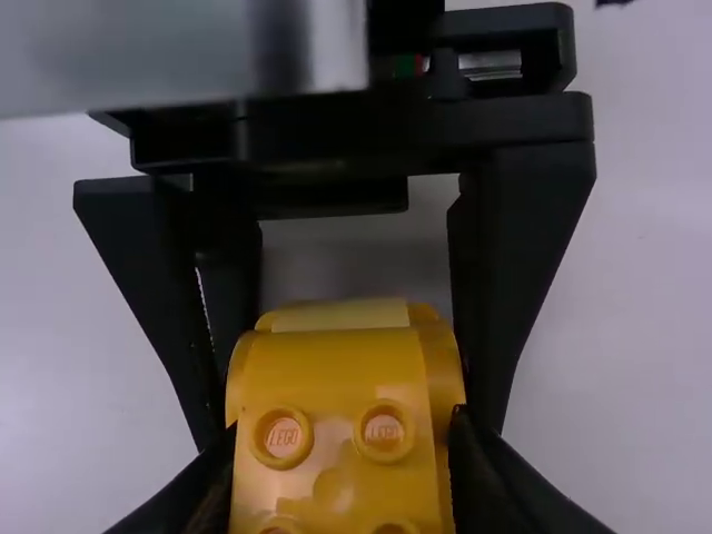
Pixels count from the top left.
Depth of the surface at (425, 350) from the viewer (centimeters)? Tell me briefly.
The surface at (425, 350) has a depth from the camera of 9 cm.

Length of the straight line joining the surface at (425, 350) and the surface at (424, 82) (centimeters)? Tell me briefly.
The 3D distance between the surface at (425, 350) and the surface at (424, 82) comes to 5 cm.

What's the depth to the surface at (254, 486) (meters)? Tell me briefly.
Relative to the camera, the surface at (254, 486) sits at a depth of 0.07 m.

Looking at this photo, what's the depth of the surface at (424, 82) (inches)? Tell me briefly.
The estimated depth of the surface at (424, 82) from the camera is 3 in.

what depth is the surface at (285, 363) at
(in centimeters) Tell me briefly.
Measured from the camera, the surface at (285, 363) is 8 cm away.

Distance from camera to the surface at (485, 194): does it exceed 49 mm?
Yes.

